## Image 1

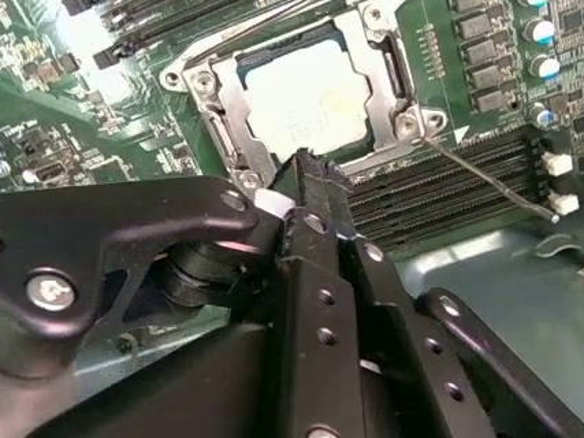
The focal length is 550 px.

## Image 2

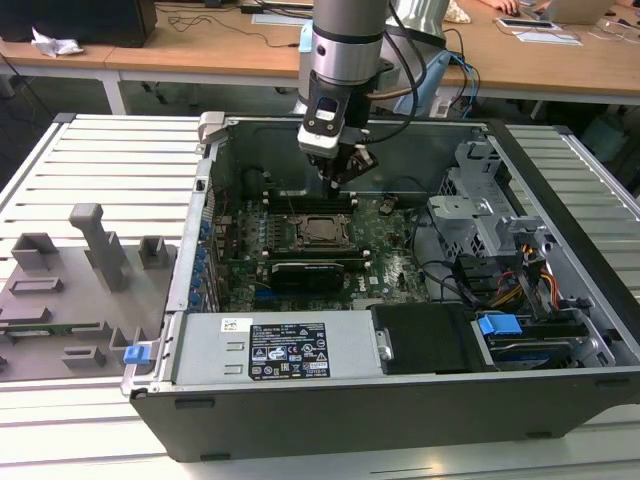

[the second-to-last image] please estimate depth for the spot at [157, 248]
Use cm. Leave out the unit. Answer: 9.4
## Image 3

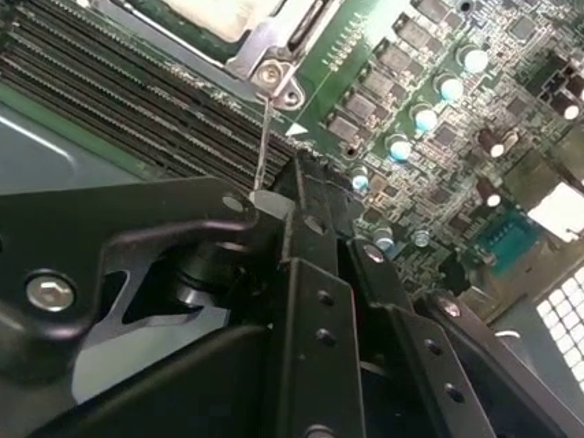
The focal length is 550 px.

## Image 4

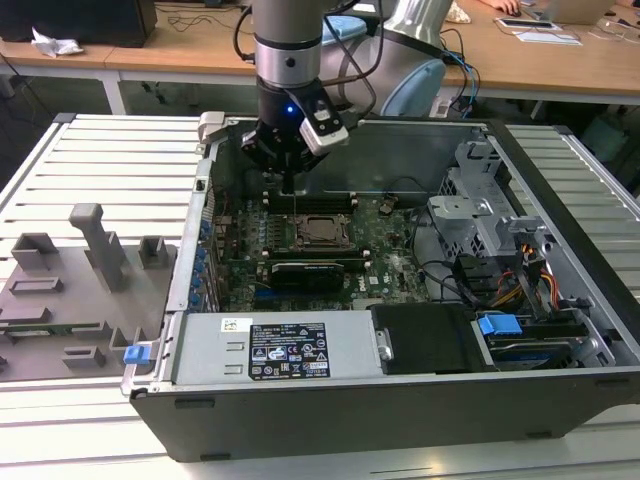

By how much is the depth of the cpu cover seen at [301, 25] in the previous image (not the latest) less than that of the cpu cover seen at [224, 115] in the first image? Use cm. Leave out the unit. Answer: 3.1
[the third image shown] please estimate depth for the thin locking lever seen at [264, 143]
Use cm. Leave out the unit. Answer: 20.9
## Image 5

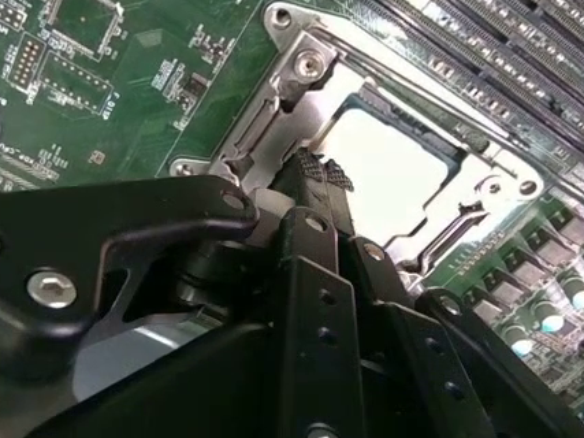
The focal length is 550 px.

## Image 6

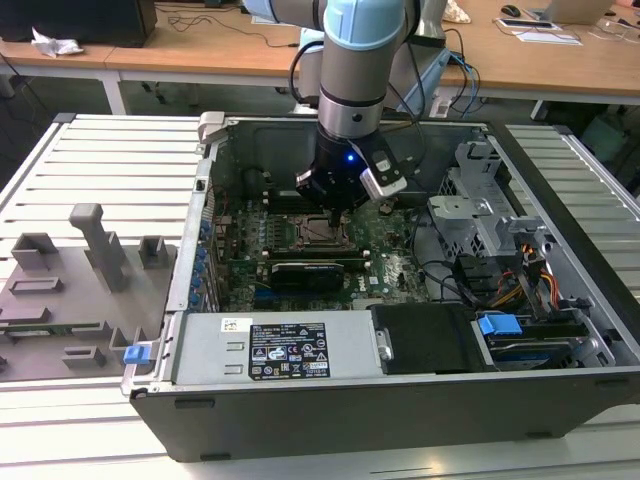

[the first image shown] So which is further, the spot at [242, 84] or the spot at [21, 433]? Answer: spot at [242, 84]
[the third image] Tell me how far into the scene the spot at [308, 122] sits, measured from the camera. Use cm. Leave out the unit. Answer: 21.0
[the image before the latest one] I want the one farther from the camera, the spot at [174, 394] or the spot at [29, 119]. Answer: spot at [29, 119]
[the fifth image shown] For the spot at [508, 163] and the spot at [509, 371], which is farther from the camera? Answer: spot at [508, 163]
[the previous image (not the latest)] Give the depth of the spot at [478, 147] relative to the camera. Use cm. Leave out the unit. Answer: 16.5
